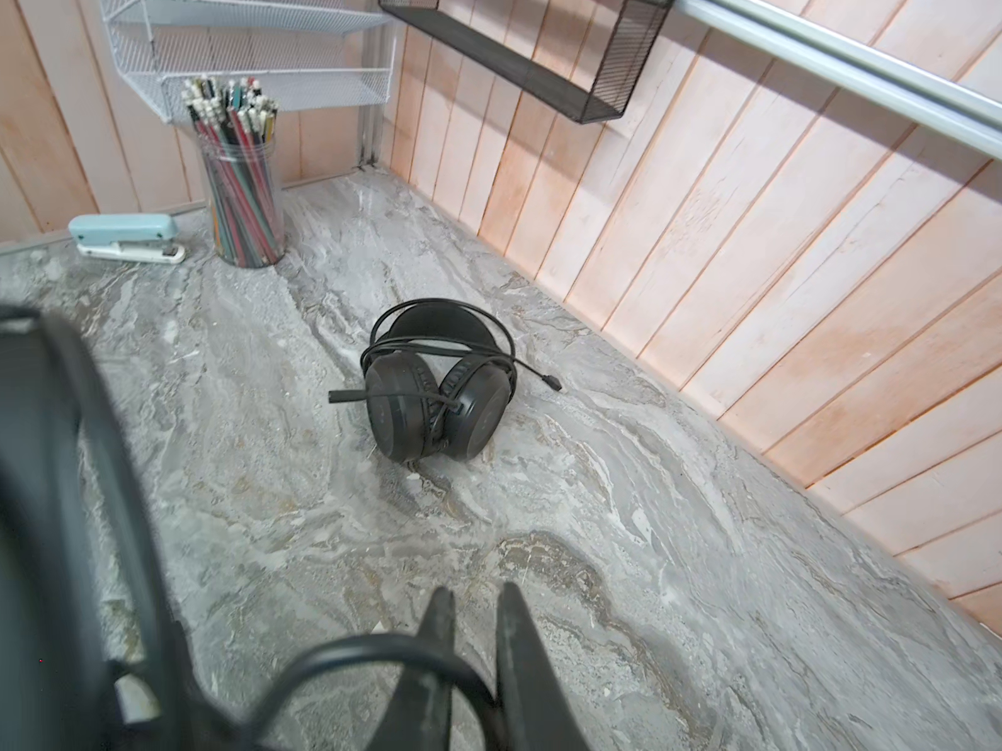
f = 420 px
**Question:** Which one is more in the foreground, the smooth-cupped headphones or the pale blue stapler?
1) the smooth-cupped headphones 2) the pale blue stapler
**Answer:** 1

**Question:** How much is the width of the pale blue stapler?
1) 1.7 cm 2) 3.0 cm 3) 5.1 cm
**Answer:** 3

